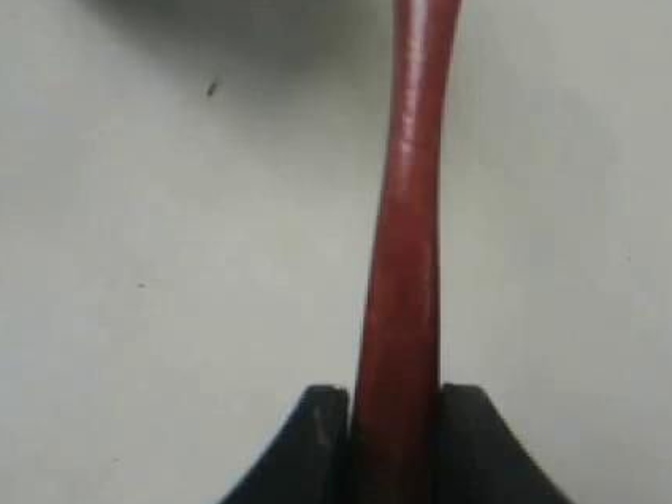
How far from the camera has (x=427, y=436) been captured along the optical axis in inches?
4.16

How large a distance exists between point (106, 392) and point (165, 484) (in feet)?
0.119

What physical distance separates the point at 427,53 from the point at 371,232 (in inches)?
5.94

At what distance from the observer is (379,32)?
24.0 cm

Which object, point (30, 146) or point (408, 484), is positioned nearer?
point (408, 484)

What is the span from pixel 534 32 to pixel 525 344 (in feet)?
0.376

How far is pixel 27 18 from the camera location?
0.202 metres

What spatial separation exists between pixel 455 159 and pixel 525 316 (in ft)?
0.228

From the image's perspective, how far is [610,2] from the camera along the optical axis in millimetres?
272

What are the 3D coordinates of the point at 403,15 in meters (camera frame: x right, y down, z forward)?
(0.009, -0.032, 0.106)

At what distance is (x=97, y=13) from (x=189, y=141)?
0.040 m

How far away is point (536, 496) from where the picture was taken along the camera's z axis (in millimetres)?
84

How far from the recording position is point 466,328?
0.915 ft

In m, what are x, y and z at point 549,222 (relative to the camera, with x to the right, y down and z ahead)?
(0.079, -0.011, 0.284)

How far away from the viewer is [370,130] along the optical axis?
24.6cm

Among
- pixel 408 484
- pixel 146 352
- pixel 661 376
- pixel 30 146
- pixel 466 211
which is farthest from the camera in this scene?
pixel 661 376

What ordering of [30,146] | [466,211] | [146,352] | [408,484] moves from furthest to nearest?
[466,211], [146,352], [30,146], [408,484]

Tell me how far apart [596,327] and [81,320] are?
192mm

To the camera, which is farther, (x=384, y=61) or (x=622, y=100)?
(x=622, y=100)

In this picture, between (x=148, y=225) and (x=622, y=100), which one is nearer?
(x=148, y=225)

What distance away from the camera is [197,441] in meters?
0.247

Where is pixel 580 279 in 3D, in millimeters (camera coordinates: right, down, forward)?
(95, 11, 297)

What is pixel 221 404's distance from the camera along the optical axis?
0.811 ft
